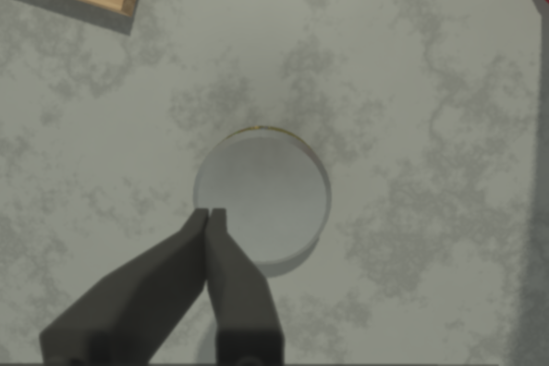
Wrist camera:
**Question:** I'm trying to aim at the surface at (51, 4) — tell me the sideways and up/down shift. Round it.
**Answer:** The sideways and vertical offset from the gripper's axis to the surface at (51, 4) is 12 cm to the left and 10 cm up.

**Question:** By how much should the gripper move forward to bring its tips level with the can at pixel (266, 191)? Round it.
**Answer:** The approach depth from the fingertips to the can at pixel (266, 191) is about 7 cm.

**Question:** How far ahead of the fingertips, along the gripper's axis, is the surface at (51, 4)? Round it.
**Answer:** Counting only the direction the gripper points, the surface at (51, 4) is ahead of the jaw tips by 12 cm.

